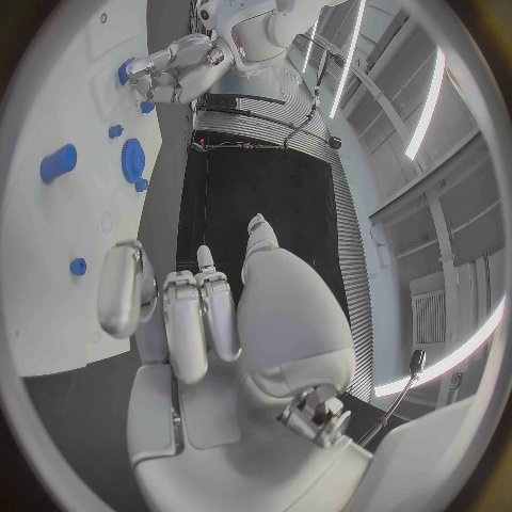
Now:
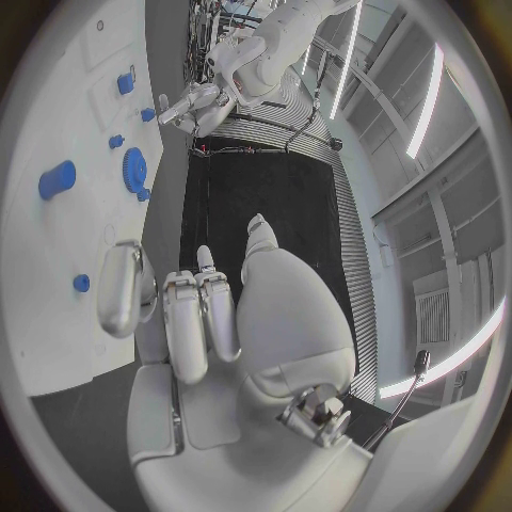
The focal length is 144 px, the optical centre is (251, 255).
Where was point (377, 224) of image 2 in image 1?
[374, 224]
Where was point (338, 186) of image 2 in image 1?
[337, 184]
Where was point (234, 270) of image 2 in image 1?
[233, 267]
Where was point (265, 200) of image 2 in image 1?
[263, 197]
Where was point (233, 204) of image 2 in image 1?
[230, 199]
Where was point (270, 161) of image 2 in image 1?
[269, 158]
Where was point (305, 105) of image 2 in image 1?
[305, 102]
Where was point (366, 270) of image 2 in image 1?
[363, 269]
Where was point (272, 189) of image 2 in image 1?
[270, 185]
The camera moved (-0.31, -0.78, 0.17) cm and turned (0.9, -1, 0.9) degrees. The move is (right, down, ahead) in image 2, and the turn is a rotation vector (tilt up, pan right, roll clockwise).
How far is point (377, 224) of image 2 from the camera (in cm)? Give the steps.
Same point in image 1: (374, 224)
Lens distortion: too large to triangulate
Depth ~ 152.8 cm
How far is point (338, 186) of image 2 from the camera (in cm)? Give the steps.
Same point in image 1: (337, 184)
Lens distortion: too large to triangulate
Depth ~ 141.6 cm
